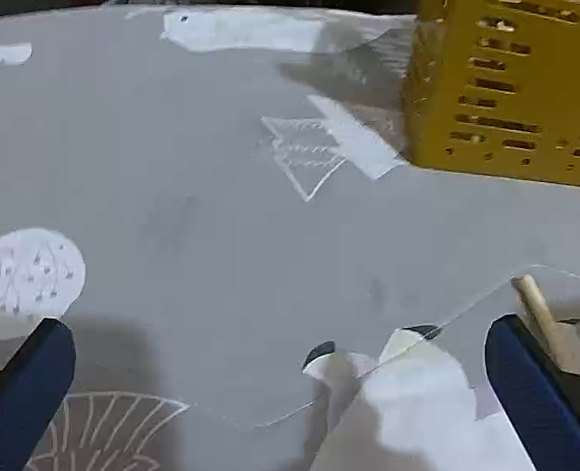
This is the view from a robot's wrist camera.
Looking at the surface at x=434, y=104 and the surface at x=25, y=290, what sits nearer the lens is the surface at x=25, y=290.
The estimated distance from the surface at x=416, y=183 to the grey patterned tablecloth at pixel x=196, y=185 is 0.107 meters.
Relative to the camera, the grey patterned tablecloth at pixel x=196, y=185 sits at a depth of 0.228 meters.
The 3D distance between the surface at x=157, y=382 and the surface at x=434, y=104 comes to 0.172 meters.
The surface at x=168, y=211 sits 0.216 meters from the camera.
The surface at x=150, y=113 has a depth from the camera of 0.264 meters.
